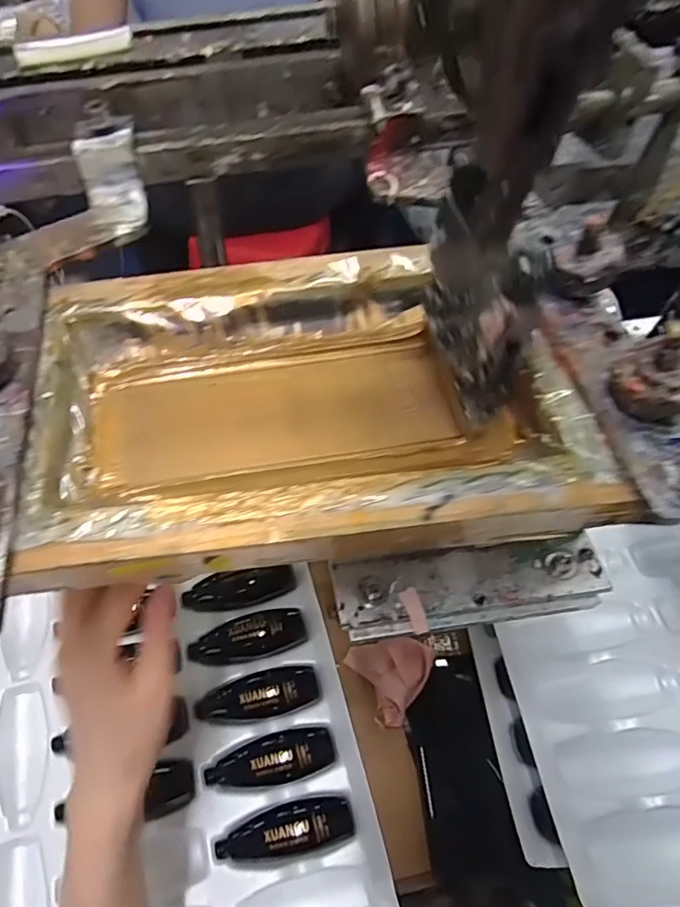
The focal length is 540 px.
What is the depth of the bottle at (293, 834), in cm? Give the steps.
Edge pixels: (214, 852), (352, 812)
True span ≈ 10.5 cm
Apparent span = sqrt((352 - 214)^2 + (852 - 812)^2) = 144 px
Depth = focal length * true span / apparent span = 540 * 10.5 / 144 = 39.4 cm
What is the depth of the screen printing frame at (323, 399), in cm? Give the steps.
Edge pixels: (9, 576), (642, 506)
True span ≈ 29.0 cm
Apparent span = sqrt((642 - 9)^2 + (576 - 506)^2) = 637 px
Depth = focal length * true span / apparent span = 540 * 29.0 / 637 = 24.6 cm
